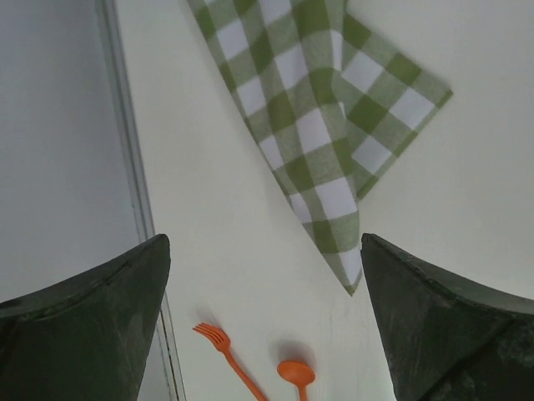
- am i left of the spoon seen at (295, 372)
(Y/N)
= Y
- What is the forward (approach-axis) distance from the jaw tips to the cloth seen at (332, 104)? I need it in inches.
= 4.5
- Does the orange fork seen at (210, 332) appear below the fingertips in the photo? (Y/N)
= Y
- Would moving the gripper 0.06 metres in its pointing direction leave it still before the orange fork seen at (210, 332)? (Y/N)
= N
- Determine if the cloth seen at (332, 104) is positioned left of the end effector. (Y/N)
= N
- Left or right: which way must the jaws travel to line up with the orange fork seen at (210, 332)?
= left
